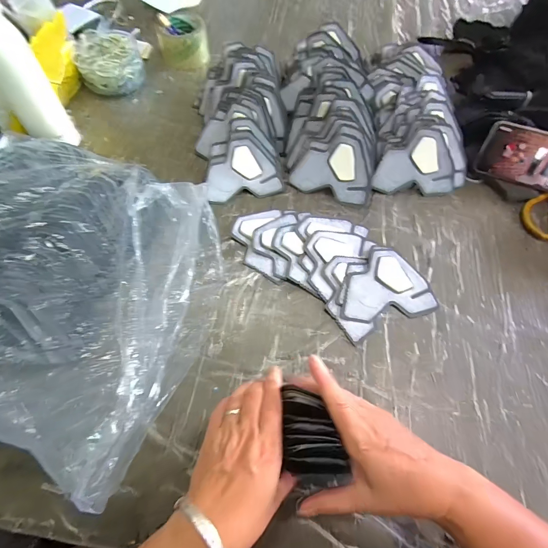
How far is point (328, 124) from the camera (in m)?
0.518
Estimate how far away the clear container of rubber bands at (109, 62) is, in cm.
66.8
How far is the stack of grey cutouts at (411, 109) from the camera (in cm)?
58.1
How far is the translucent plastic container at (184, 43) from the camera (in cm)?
69.9
